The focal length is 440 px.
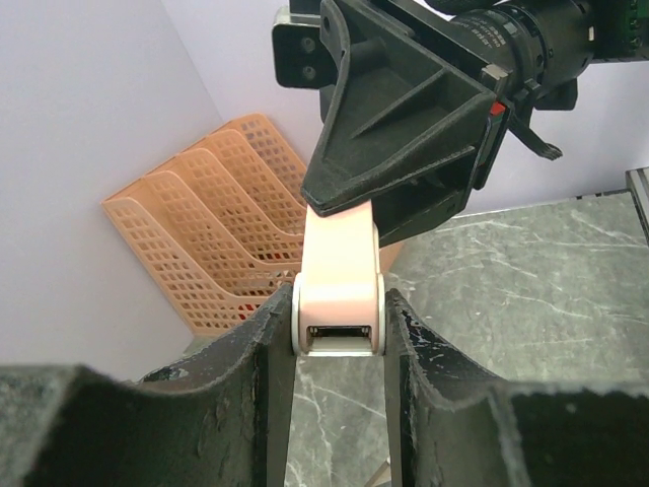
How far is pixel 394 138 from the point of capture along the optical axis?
0.162 m

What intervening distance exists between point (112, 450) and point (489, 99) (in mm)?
164

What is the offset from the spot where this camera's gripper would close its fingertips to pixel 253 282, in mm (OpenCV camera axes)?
(-128, 49, 618)

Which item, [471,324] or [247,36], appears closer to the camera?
[471,324]

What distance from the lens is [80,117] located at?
676 mm

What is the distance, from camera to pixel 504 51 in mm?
198

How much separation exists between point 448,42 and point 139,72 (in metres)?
0.722

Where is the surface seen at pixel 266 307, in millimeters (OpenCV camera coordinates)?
(-16, 18, 125)

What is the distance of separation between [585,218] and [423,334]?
0.648 meters

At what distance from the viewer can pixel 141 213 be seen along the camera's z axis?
2.139 feet

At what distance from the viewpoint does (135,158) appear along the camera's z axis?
2.442ft

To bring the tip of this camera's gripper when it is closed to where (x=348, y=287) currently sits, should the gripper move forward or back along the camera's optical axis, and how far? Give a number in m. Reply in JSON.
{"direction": "back", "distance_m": 0.022}

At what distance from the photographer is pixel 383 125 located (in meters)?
0.164

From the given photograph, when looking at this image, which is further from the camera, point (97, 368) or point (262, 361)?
point (97, 368)

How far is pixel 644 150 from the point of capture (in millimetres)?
653

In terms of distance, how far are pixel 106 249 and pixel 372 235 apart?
64.1 centimetres

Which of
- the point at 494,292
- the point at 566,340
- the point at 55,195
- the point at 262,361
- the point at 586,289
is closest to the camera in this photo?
the point at 262,361

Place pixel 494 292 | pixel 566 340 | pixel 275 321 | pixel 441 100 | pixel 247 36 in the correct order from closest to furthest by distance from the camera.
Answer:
1. pixel 275 321
2. pixel 441 100
3. pixel 566 340
4. pixel 494 292
5. pixel 247 36

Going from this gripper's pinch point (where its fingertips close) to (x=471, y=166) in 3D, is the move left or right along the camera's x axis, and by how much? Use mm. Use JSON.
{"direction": "right", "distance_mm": 55}

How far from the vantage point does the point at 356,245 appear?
0.450 ft

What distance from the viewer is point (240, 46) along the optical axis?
0.806 m

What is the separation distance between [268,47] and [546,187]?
55.2 centimetres

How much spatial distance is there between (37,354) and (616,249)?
76.9 centimetres

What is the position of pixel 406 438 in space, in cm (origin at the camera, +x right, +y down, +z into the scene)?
(1.5, 3.6, 7.9)

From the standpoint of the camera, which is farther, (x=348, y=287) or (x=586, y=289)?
(x=586, y=289)

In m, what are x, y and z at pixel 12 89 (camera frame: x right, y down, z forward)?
(-0.405, -0.200, 0.604)

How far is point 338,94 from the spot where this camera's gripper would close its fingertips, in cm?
7.9
